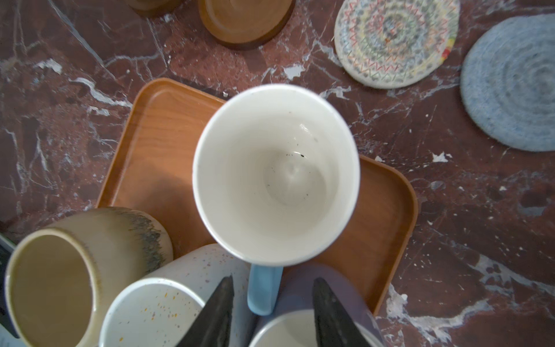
| the surface at (x=324, y=275) z distance from camera | 155 mm |
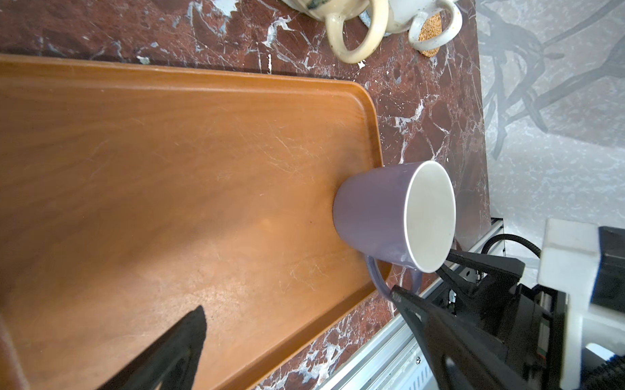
| the surface at (x=212, y=138) z distance from camera | 171 mm |
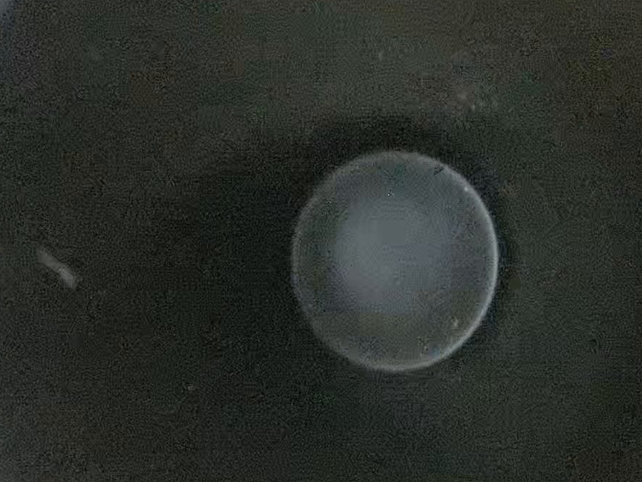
| the surface at (x=489, y=308) z distance from camera | 131 mm |
